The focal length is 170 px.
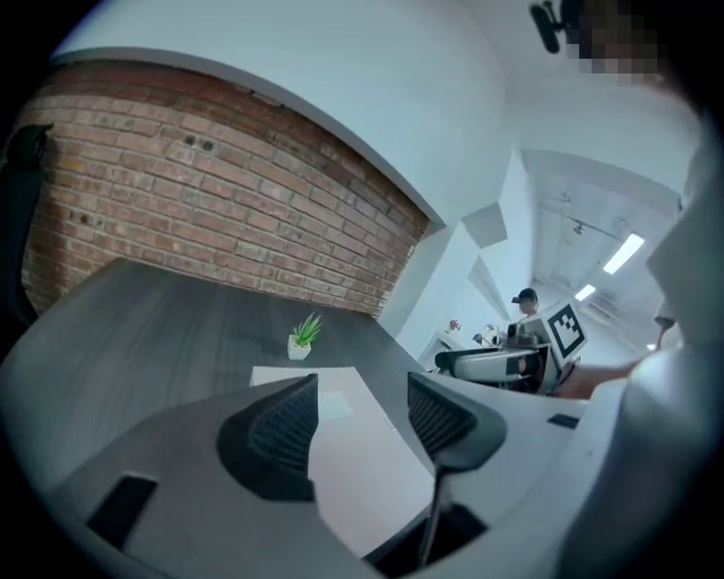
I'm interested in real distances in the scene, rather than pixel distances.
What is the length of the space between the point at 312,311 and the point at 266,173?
554mm

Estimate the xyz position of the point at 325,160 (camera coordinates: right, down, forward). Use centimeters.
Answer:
(-14.1, -48.9, 54.2)

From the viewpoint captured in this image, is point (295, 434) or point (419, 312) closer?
point (295, 434)

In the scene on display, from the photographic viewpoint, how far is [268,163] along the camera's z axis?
1.496 feet

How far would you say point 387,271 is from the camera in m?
0.947

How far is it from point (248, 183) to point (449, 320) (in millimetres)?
1850

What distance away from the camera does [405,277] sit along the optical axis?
38.77 inches

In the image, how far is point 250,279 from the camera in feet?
1.951

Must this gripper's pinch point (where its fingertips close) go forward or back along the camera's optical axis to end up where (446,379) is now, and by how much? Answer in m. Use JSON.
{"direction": "back", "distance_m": 0.032}

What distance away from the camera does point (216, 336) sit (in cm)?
33.1

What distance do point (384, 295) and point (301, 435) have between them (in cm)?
96.2

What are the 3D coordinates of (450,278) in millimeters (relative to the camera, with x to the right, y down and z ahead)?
(527, -68, 958)

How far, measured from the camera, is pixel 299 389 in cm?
7.0

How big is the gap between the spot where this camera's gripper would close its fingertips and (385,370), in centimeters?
50.1

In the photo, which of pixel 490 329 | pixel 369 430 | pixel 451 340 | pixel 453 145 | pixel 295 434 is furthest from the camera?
pixel 490 329

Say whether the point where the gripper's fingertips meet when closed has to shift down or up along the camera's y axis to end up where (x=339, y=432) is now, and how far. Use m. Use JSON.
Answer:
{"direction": "down", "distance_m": 0.178}

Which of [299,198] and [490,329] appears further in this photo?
[490,329]

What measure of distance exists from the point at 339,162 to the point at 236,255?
0.523 metres

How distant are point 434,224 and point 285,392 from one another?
1.043 meters

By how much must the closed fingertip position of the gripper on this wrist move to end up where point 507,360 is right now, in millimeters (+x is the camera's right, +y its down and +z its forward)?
(155, 26, 41)

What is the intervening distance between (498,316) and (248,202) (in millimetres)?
4291

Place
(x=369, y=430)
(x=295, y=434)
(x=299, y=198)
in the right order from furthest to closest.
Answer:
1. (x=299, y=198)
2. (x=369, y=430)
3. (x=295, y=434)

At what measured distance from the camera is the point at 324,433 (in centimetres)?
21.5

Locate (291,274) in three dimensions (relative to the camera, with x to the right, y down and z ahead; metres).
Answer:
(-0.297, -0.066, 0.676)

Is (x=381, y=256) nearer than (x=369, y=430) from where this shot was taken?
No

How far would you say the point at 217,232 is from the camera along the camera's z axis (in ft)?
1.524

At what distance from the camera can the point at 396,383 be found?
1.660 feet
